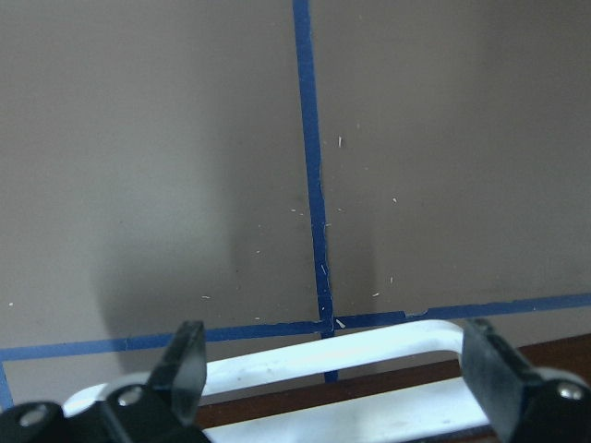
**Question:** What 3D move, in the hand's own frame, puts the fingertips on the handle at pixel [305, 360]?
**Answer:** left by 1.1 centimetres, down by 2.0 centimetres, forward by 1.0 centimetres

